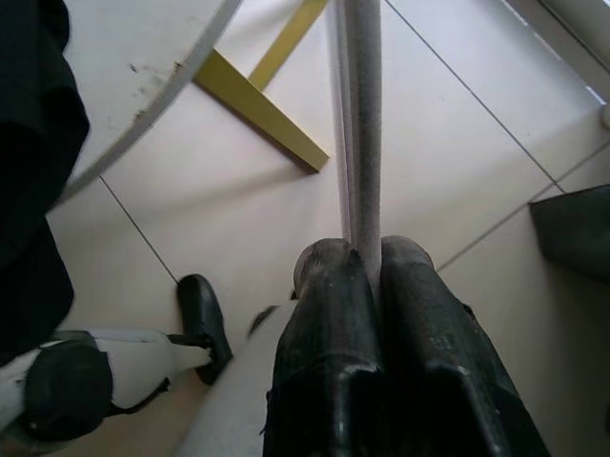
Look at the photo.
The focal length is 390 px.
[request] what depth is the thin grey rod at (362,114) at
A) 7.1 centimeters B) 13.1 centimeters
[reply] A
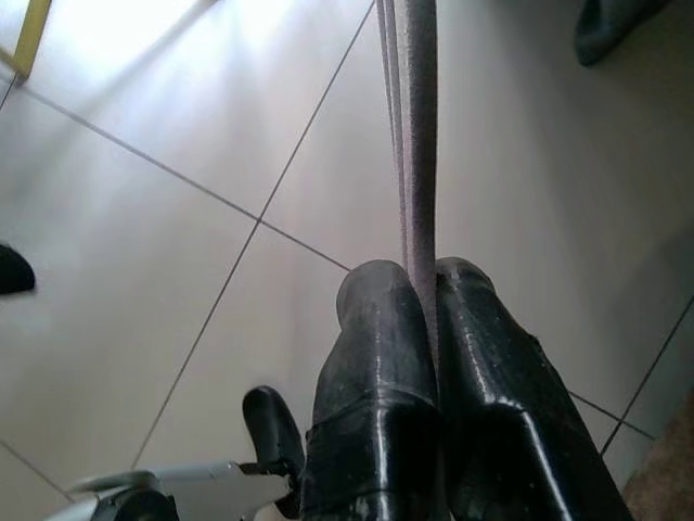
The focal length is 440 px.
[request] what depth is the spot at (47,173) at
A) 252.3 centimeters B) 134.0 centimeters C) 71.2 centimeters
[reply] C
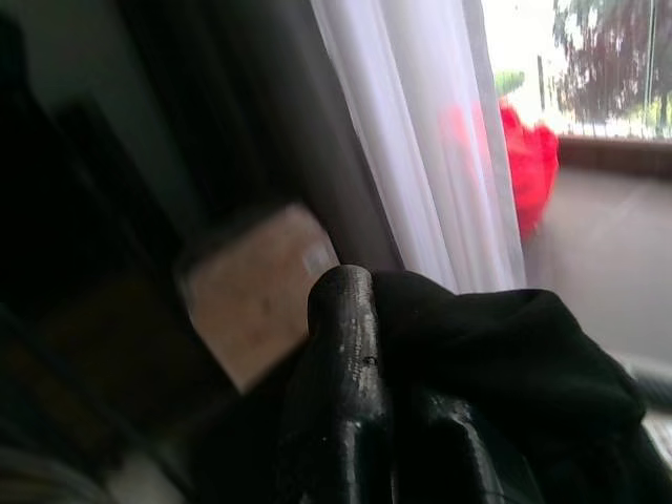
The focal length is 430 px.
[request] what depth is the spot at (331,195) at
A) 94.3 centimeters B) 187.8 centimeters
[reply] A
